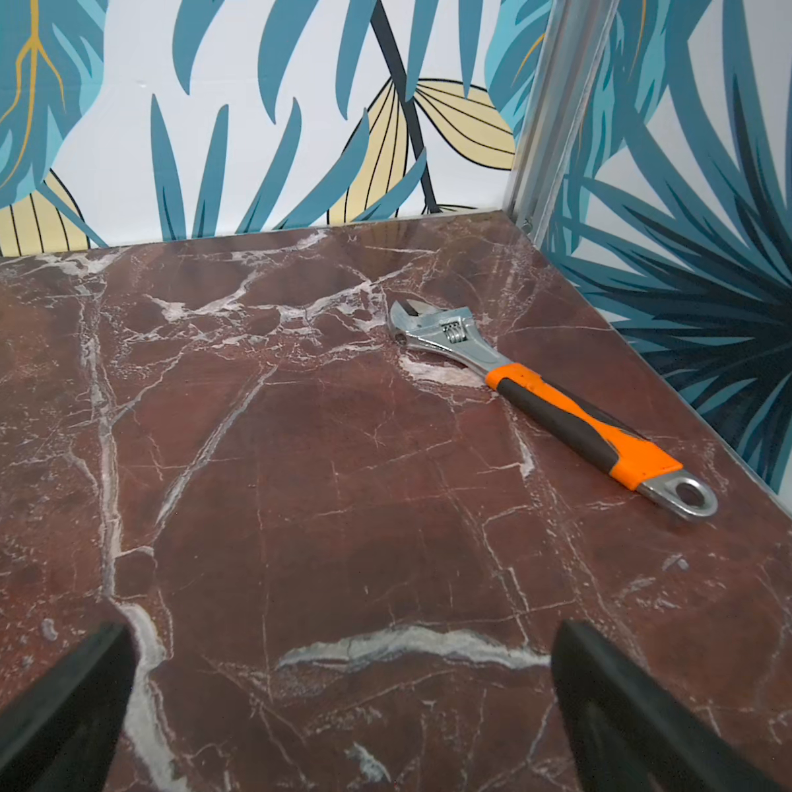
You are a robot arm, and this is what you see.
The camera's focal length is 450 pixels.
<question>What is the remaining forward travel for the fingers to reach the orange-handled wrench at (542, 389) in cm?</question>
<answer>~16.8 centimeters</answer>
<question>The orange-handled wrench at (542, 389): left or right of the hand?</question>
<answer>right</answer>
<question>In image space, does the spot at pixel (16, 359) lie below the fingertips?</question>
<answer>no</answer>
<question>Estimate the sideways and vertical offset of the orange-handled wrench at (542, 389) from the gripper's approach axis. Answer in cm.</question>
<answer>right: 11.4 centimeters, then down: 2.6 centimeters</answer>
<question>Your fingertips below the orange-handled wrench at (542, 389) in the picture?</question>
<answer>yes</answer>
